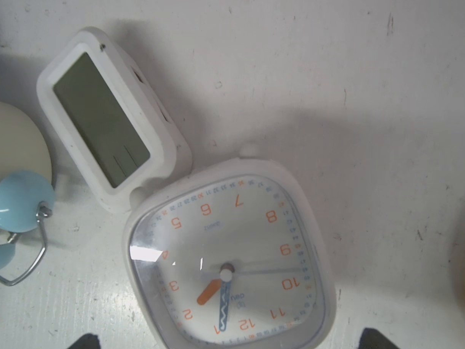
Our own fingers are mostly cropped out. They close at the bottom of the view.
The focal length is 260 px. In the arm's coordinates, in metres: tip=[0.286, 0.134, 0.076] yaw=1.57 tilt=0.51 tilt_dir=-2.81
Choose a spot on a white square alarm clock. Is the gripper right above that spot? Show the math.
White square alarm clock: pixel (228, 269)
Going straight down, the gripper lands at: (217, 308)
Error right in the image ≈ 0.006 m
Error up in the image ≈ 0.019 m
Image right, in the arm's axes = (cos(yaw), sin(yaw)) = (cos(1.57), sin(1.57)) = (0.001, 1.000)
Image up, in the arm's axes = (-sin(yaw), cos(yaw)) = (-1.000, 0.001)
Move = error right × image right + error up × image up = 0.006 × (0.001, 1.000) + 0.019 × (-1.000, 0.001) = (-0.019, 0.006) m
Target = tip + move = (0.286, 0.134) + (-0.019, 0.006) = (0.267, 0.140) m
Length of the move = √((-0.019)² + 0.006²) = 0.01992 m
Lined up (within 0.02 m)? 0.01992 < 0.02, so yes
